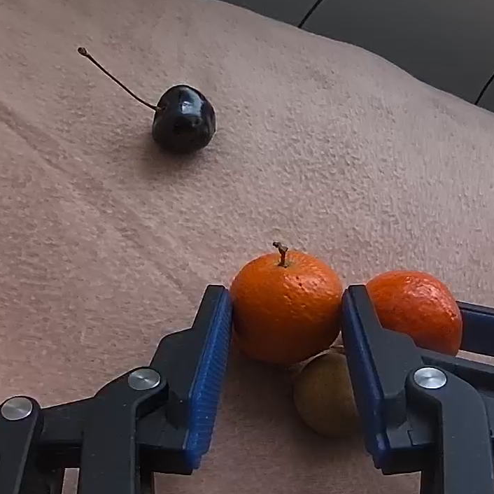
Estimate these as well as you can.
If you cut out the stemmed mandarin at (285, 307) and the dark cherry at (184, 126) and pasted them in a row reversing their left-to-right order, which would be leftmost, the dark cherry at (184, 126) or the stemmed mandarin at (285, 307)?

the stemmed mandarin

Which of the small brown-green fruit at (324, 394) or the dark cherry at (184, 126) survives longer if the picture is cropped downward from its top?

the small brown-green fruit

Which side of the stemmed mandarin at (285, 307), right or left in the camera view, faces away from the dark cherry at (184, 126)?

right

